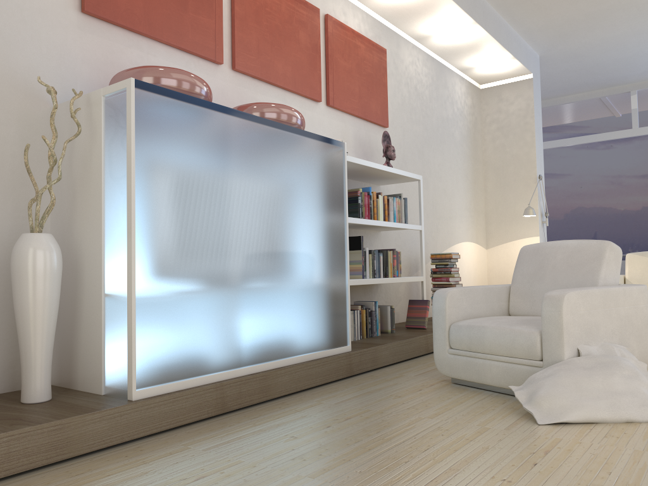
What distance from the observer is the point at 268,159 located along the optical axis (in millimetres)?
3147

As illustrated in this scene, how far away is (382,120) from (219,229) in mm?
3091

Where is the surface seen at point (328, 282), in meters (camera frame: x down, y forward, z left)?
(0.25, 3.55, -0.03)

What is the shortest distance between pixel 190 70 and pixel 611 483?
3154 mm

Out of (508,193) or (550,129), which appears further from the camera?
(550,129)

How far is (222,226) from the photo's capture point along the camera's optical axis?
284cm

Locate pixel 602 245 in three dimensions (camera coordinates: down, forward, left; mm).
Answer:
(13, 3312, -1642)

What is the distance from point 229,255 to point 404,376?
59.1 inches

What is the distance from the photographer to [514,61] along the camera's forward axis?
6946 millimetres

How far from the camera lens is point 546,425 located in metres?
2.46

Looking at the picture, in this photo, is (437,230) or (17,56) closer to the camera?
(17,56)

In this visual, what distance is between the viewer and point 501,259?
298 inches

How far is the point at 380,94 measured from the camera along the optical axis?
5470mm

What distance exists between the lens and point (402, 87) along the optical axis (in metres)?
5.93

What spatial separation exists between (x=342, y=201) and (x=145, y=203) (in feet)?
5.04

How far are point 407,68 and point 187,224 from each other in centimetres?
414

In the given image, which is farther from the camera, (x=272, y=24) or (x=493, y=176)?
(x=493, y=176)

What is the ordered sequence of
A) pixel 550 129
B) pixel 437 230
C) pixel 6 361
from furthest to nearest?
pixel 550 129, pixel 437 230, pixel 6 361

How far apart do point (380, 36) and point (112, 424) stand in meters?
4.58

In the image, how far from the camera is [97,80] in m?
3.07

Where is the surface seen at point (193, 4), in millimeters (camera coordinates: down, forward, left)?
(-1534, 3603, 835)

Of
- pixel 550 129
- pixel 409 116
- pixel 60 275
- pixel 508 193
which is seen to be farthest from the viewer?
pixel 550 129

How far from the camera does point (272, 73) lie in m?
4.19
